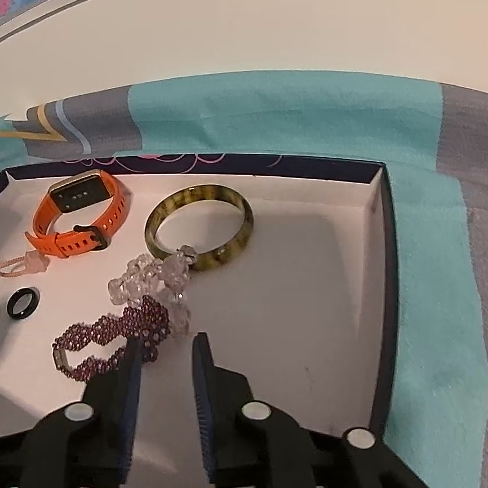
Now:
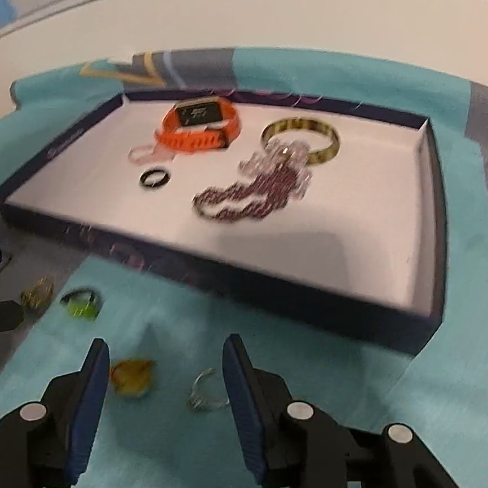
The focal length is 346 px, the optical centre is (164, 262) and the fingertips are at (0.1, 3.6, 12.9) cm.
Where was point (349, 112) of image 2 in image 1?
[265, 172]
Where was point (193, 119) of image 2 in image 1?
[74, 201]
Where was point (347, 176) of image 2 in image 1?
[264, 273]
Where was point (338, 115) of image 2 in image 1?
[252, 176]
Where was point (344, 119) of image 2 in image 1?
[259, 180]
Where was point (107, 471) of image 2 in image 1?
out of view
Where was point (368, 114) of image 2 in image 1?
[292, 170]
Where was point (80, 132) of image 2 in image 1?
out of view
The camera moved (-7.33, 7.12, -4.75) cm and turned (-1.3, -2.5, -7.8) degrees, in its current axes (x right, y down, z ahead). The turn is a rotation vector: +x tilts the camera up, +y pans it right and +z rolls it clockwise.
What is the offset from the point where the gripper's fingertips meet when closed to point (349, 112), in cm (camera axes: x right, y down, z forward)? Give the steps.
In image 1: (265, 172)
Lens distortion: too large to triangulate
Depth by eye: about 22.4 cm
Right of the camera: about 14.4 cm
Down from the camera: about -11.7 cm
From the fingertips = (right, down, depth) - fingertips = (14.4, -11.7, 22.4) - (0.1, 3.6, 12.9) = (14.3, -15.3, 9.5) cm
If I closed now, would that point be between the fingertips? no
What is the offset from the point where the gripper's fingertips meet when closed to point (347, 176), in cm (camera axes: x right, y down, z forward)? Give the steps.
In image 1: (264, 273)
Lens distortion: too large to triangulate
Depth by eye: about 20.5 cm
Right of the camera: about 12.4 cm
Down from the camera: about -5.8 cm
From the fingertips = (right, down, depth) - fingertips = (12.4, -5.8, 20.5) - (0.1, 3.6, 12.9) = (12.3, -9.4, 7.6) cm
If I closed now, would that point be between the fingertips? no
